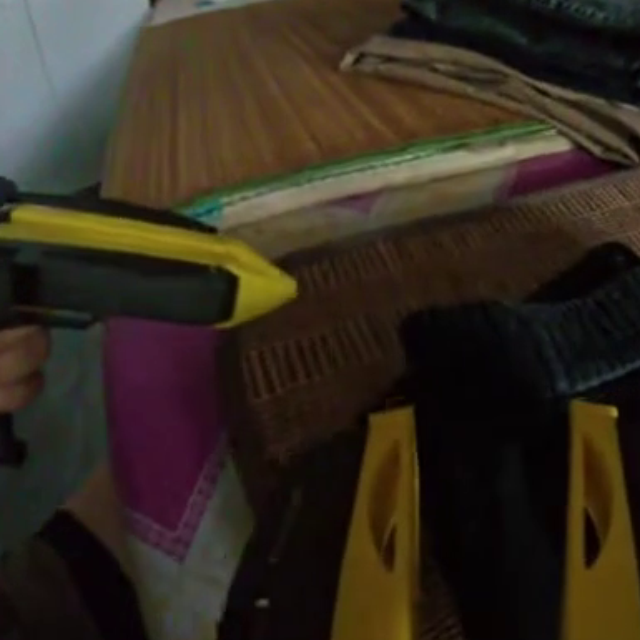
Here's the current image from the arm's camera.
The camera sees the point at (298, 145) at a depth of 54.2 cm.
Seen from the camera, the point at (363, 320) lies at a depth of 34.5 cm.
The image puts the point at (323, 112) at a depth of 59.7 cm.
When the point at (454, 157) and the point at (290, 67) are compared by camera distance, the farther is the point at (290, 67).
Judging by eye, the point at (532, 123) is 50.7 cm from the camera.
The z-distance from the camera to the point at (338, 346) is 33.5 cm.
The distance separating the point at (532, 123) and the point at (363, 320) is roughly 35.4 cm.
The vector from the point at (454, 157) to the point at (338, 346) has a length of 26.7 cm.
